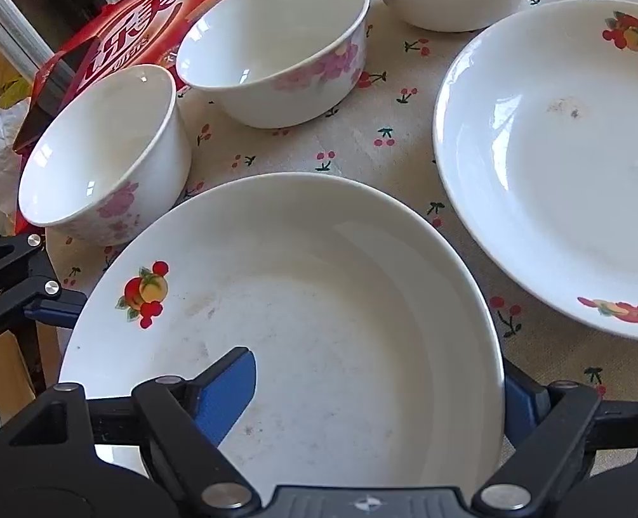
Need to know the nearer one: the point at (374, 437) or the point at (18, 241). Reply in plain English.

The point at (374, 437) is nearer.

How far from the camera would you say the point at (147, 498) is, in cm? Roughly is fine. Reply in plain English.

It's roughly 6 centimetres from the lens.

What is the depth value of the point at (583, 80), in cm? Roughly is fine. Reply in plain English.

20 centimetres, roughly.

Tell me the distance between the point at (637, 170) and the point at (147, 498). (Unit: cm) Roughly is fine. Reply in plain English.

That's roughly 22 centimetres.

Does the camera see the point at (637, 170) from a shorter distance than the point at (75, 269)? True or false?

true

Find the depth of the point at (112, 224). (Unit: cm) Roughly is fine. Reply in plain English.

22 centimetres from the camera.

